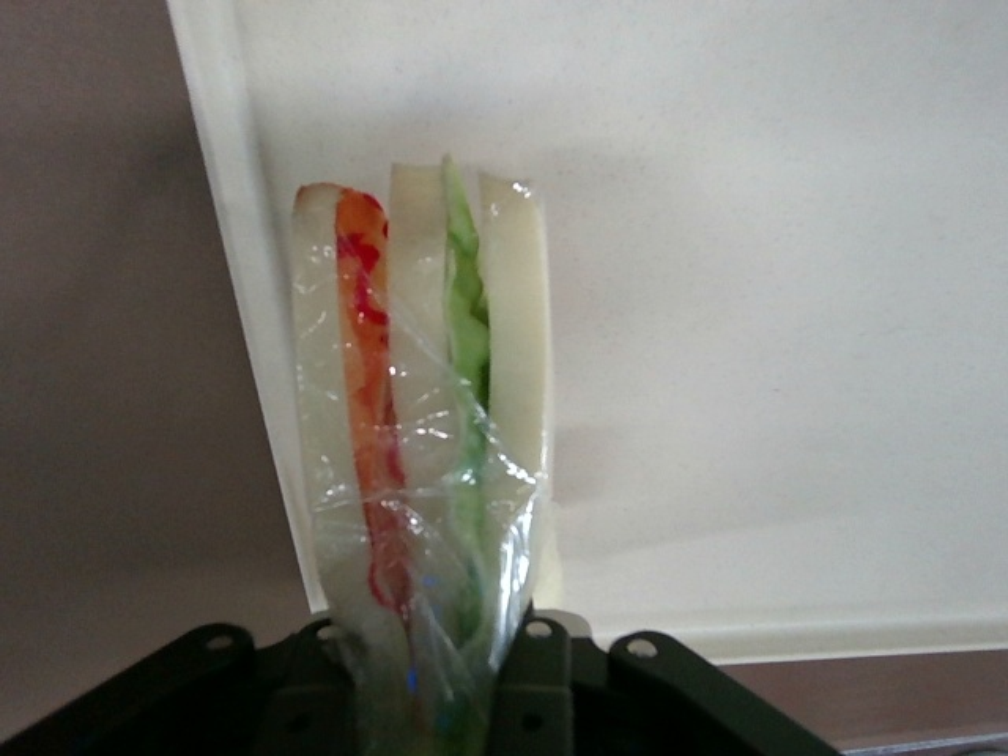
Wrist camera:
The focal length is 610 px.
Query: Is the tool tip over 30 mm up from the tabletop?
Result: Yes.
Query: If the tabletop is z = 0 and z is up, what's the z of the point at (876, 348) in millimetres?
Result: It's 0 mm up.
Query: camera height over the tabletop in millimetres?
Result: The camera is at 174 mm.
